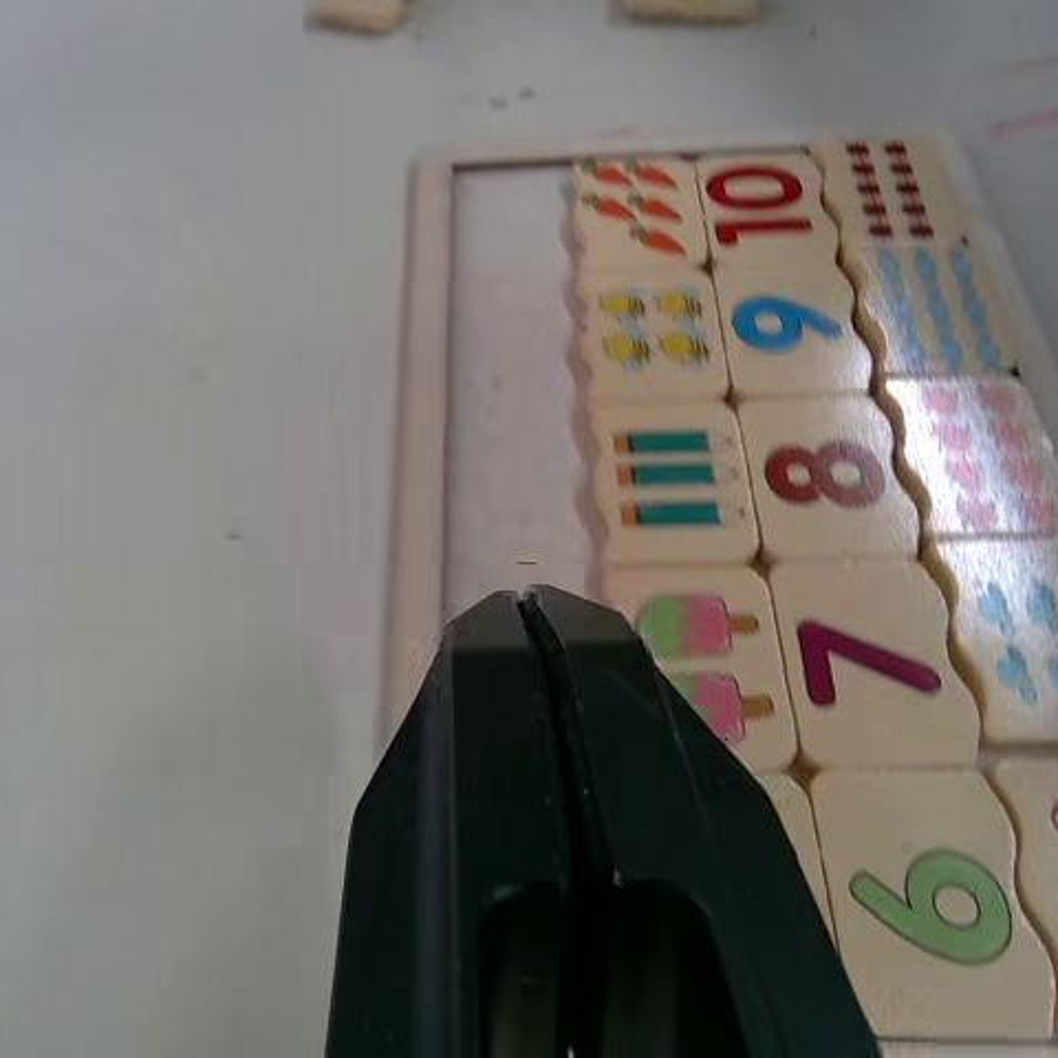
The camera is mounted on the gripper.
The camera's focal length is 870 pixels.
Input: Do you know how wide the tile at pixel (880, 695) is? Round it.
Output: approx. 3 cm
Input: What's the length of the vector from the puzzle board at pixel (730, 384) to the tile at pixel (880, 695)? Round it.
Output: approx. 6 cm
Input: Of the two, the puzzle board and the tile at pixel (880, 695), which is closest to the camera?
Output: the tile
